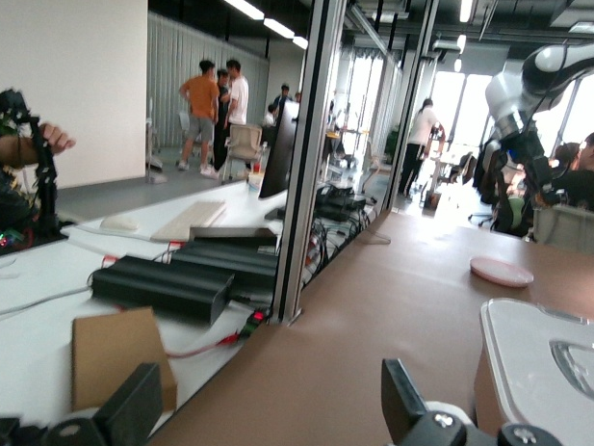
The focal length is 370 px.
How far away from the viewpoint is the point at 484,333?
51.5cm

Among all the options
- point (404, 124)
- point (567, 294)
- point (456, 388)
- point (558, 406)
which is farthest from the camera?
point (404, 124)

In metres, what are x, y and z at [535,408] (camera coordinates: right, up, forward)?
(0.233, -0.182, 0.360)

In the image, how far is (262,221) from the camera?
4.473 ft

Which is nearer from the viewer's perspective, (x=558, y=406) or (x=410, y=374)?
(x=558, y=406)

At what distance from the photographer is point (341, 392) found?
1.859 feet

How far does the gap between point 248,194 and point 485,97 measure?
3.465ft

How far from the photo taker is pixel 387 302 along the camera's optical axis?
0.88m

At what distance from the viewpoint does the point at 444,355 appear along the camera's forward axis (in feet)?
2.30

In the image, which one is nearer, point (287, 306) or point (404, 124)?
point (287, 306)

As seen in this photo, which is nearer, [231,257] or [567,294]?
[231,257]

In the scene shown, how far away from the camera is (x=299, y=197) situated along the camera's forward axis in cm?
64.7

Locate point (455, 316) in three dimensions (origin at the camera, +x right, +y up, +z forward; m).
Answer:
(0.368, -0.216, 0.859)

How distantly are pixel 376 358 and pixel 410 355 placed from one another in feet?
0.24

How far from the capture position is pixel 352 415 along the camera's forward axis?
52.5 cm

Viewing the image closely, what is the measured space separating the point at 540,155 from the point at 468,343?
1.680ft

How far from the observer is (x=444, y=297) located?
3.144ft

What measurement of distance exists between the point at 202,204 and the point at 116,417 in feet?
4.47

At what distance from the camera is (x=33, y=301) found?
68.2 cm

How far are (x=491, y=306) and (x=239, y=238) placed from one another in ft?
2.13

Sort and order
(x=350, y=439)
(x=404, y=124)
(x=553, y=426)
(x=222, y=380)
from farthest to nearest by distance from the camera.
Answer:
(x=404, y=124), (x=222, y=380), (x=350, y=439), (x=553, y=426)

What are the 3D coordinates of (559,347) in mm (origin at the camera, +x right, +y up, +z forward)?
(339, -160, 476)

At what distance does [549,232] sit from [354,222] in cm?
164.0
